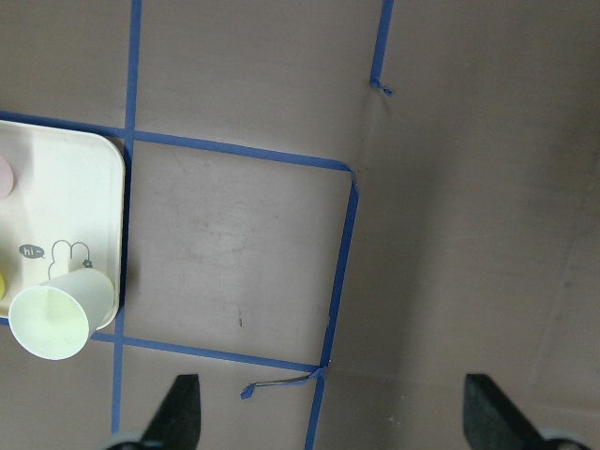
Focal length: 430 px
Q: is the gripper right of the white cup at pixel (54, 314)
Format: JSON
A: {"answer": true}
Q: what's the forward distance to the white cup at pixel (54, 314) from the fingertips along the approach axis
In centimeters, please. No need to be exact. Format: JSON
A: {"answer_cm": 30}
